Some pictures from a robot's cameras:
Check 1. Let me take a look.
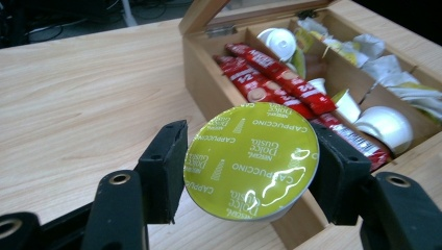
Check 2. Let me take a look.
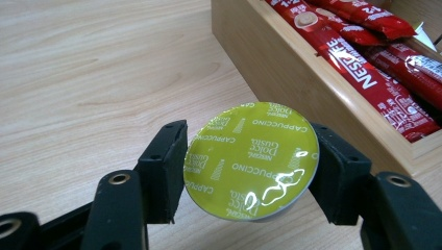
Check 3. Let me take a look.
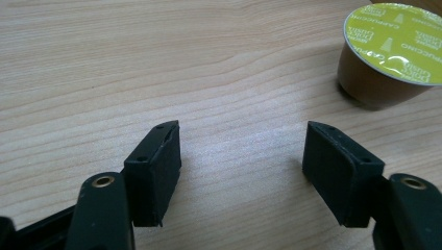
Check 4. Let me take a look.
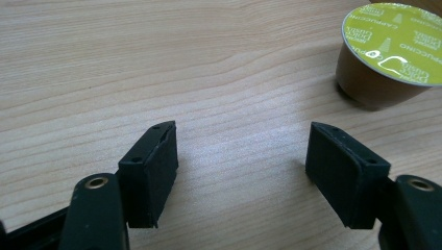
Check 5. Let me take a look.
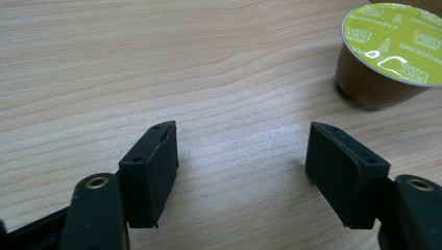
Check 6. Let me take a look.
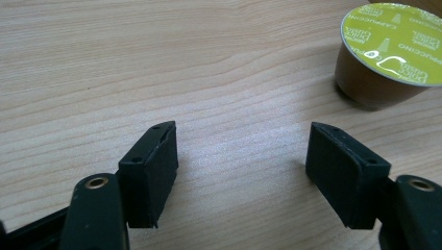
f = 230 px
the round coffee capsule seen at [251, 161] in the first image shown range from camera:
0.075 meters
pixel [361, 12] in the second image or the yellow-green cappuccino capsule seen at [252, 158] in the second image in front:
the yellow-green cappuccino capsule seen at [252, 158] in the second image
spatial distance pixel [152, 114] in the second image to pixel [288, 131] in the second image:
0.151 meters
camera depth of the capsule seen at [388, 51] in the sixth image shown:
0.096 meters
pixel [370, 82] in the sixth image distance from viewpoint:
0.100 meters
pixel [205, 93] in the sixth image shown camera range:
0.129 meters
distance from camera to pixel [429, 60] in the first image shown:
0.409 meters
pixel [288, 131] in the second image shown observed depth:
0.077 meters
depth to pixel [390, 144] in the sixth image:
0.114 meters
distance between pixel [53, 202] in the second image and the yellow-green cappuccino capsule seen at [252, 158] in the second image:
0.160 meters
